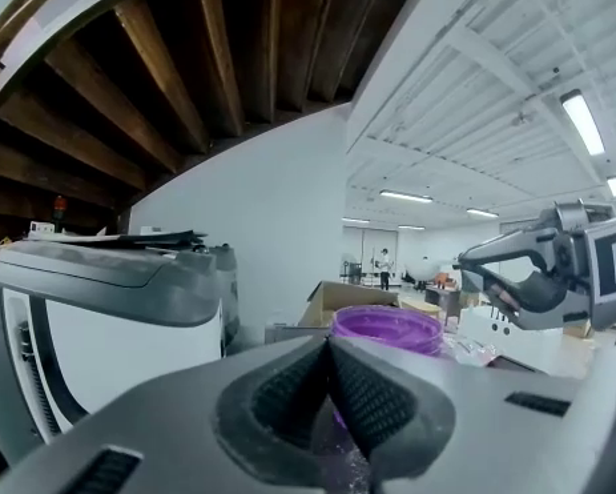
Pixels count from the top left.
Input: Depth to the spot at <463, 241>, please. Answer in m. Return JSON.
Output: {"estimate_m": 4.387}
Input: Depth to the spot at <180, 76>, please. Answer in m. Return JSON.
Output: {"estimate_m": 0.729}
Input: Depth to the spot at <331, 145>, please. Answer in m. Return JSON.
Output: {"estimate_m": 1.617}
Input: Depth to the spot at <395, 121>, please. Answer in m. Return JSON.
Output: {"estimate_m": 1.870}
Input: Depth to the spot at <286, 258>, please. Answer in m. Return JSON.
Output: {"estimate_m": 1.593}
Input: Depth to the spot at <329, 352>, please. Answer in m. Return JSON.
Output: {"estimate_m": 0.103}
